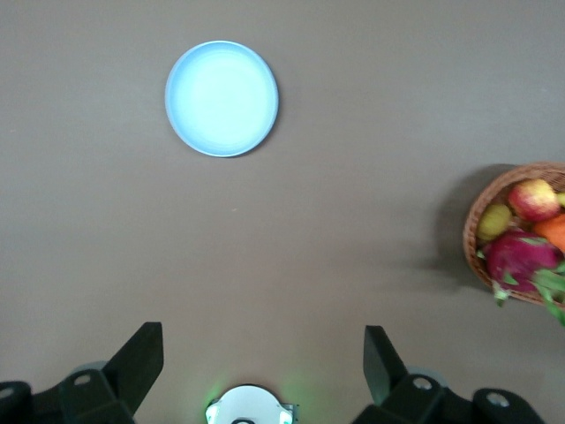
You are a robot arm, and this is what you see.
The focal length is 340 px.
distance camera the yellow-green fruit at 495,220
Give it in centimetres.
59.0 centimetres

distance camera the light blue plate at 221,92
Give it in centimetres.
62.4 centimetres

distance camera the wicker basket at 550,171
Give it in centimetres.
57.6 centimetres

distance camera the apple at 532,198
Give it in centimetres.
56.7 centimetres

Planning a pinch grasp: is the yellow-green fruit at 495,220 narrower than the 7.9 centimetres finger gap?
Yes

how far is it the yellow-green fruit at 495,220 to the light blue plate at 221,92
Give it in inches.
21.2 inches

